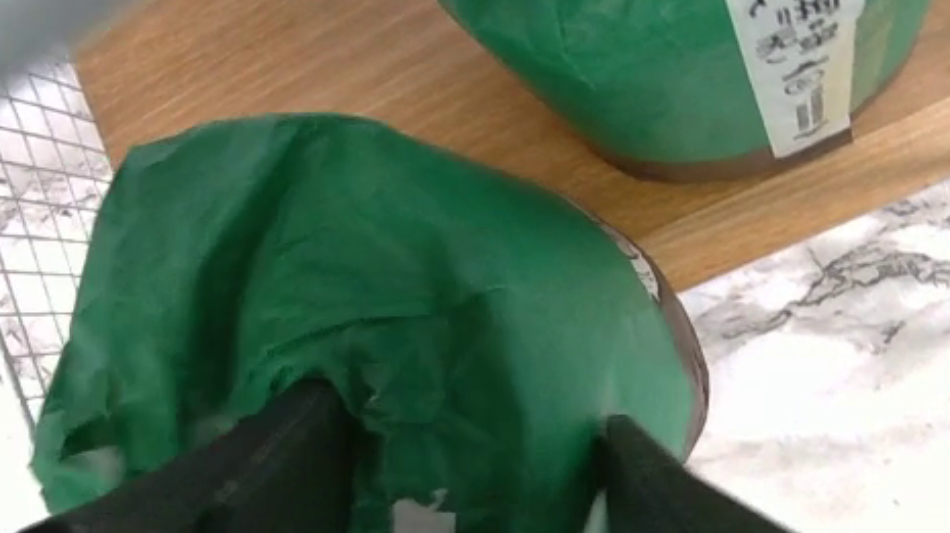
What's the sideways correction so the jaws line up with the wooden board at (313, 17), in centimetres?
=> left 5.9 cm
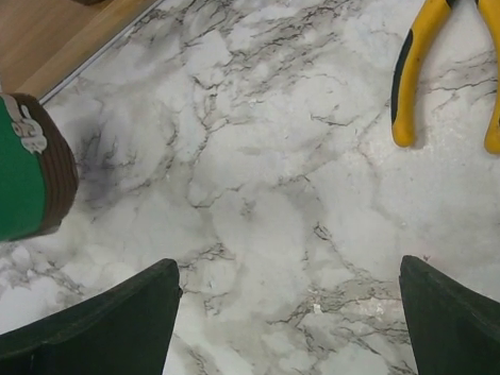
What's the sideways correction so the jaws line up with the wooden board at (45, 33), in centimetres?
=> left 24.4 cm
